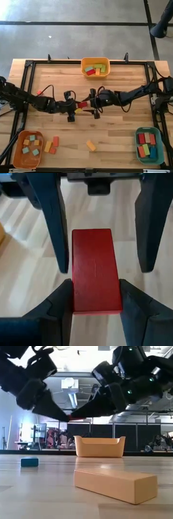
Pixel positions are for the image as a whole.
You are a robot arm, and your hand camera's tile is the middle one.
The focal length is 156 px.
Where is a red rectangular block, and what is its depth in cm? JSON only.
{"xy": [95, 269], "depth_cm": 10.0}
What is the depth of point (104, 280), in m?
0.10
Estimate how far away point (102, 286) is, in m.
0.09
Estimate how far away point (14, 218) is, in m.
0.38
